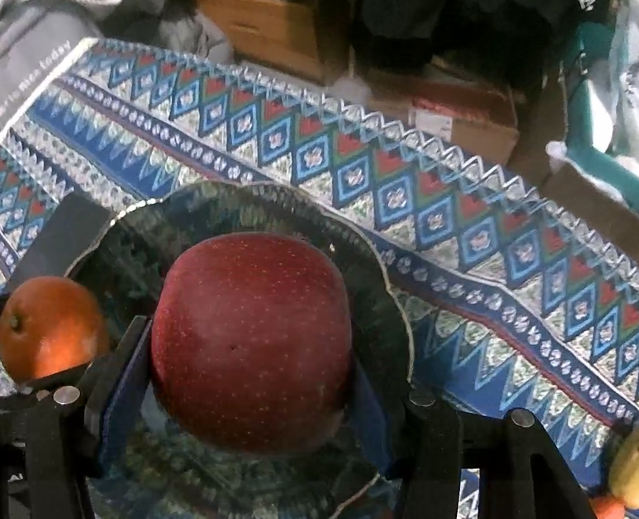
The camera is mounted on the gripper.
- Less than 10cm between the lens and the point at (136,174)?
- No.
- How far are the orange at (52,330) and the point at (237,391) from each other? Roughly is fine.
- 10cm.
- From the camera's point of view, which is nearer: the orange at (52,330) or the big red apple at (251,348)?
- The big red apple.
